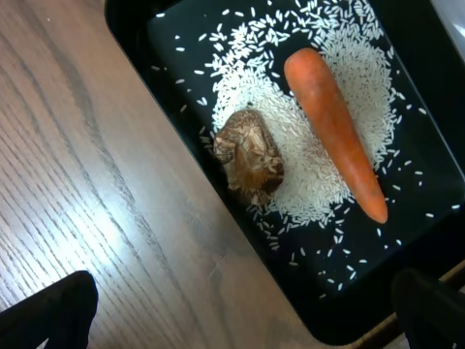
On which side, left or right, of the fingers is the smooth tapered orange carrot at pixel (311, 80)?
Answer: right
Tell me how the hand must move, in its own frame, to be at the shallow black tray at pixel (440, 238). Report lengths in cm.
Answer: right: 15.5, down: 8.3 and forward: 13.0
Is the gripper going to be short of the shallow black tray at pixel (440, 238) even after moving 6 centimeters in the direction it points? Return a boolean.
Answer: true
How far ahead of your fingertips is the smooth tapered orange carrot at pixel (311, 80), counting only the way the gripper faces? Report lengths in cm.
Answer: 14.5
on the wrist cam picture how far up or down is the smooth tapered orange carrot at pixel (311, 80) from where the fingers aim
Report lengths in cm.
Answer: up: 3.6
